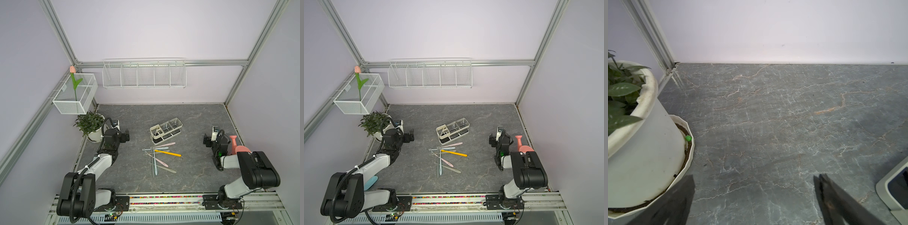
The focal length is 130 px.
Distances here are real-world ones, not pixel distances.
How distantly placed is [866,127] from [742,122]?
26.8cm

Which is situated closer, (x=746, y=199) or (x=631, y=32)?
(x=746, y=199)

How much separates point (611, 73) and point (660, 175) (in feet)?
0.43

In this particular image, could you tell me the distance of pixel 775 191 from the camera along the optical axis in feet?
0.68

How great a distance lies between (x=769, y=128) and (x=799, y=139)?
0.06m

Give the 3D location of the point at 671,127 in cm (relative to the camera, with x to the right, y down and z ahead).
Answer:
(-13.4, 2.1, 18.9)

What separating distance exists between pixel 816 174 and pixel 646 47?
52.1 cm

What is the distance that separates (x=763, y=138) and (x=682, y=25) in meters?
0.39

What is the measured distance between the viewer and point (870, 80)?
1.253ft

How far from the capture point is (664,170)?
0.18 meters

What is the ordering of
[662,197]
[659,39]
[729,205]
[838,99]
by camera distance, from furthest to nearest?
[659,39]
[838,99]
[729,205]
[662,197]

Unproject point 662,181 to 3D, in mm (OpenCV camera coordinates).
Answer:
(-142, 96, 182)

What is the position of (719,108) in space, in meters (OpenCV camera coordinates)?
(-0.095, -0.010, 0.304)

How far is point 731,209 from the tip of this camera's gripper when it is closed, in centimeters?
13.4

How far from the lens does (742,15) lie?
353mm

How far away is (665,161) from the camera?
0.17 m

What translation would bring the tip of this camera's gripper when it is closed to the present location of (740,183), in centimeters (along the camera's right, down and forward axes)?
(-2.5, 6.2, 11.6)

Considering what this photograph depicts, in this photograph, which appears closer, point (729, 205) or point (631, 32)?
point (729, 205)

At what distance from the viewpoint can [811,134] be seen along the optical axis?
270mm

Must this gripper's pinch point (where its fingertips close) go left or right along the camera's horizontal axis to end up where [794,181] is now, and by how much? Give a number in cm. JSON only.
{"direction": "right", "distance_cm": 6.4}

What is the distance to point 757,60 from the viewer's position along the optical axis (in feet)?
1.46

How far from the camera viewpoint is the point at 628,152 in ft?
0.39

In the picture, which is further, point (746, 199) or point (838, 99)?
point (838, 99)

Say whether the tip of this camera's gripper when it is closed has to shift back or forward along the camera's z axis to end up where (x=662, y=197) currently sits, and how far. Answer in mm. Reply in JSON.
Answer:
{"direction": "back", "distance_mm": 25}

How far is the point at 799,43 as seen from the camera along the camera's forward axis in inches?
16.29

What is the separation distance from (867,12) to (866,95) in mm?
217

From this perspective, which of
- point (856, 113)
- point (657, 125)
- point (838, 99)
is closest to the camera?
point (657, 125)
